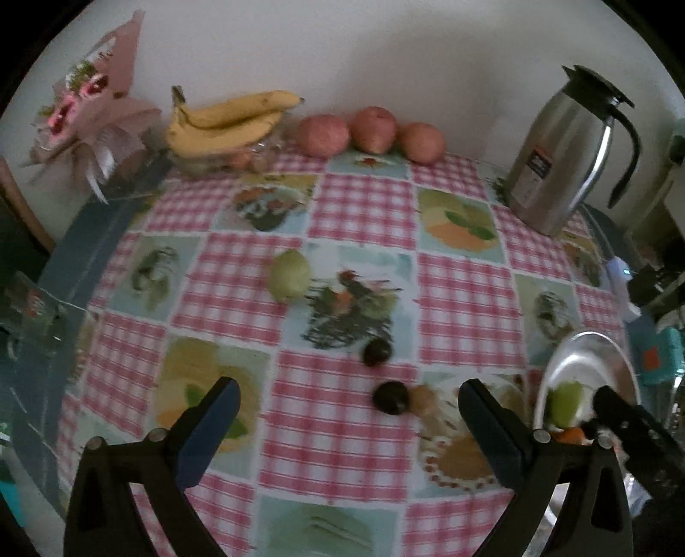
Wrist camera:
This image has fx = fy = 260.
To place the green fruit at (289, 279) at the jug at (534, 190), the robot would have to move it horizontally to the right in the image.
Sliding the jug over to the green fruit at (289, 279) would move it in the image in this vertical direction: down.
